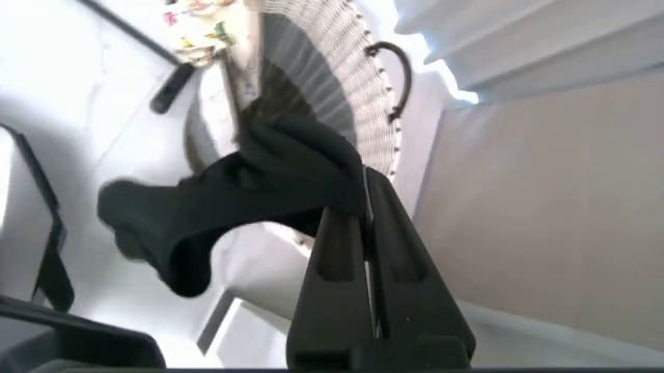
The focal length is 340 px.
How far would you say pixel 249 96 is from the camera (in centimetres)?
50.4

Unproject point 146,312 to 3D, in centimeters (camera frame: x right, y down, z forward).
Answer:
(-44.6, 31.1, 81.1)

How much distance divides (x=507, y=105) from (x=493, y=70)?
0.152 metres

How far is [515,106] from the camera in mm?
1241

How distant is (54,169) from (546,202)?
1.273 meters

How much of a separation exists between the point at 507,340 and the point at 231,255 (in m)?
0.804

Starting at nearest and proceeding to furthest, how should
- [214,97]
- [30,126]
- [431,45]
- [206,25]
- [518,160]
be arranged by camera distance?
1. [206,25]
2. [214,97]
3. [30,126]
4. [518,160]
5. [431,45]

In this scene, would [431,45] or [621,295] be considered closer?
[621,295]

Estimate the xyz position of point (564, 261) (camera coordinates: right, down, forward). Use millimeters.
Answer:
(618, 201, 871)

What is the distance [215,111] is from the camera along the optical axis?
54.5 cm

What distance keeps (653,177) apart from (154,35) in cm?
130.3

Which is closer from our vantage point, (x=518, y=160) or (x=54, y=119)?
(x=54, y=119)

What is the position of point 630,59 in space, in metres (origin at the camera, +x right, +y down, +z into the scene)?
(0.946, -0.396, 1.041)

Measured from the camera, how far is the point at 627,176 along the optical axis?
2.821 feet

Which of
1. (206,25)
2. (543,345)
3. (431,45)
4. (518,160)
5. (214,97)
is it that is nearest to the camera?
(206,25)

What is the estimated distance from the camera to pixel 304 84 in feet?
2.785

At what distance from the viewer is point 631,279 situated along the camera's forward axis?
2.477ft

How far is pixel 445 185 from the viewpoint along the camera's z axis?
1.290 meters

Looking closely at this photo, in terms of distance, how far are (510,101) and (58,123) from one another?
4.620 feet

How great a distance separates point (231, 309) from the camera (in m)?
0.808

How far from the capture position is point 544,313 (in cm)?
85.0

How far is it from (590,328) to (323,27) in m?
0.911

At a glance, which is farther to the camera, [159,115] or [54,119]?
[159,115]
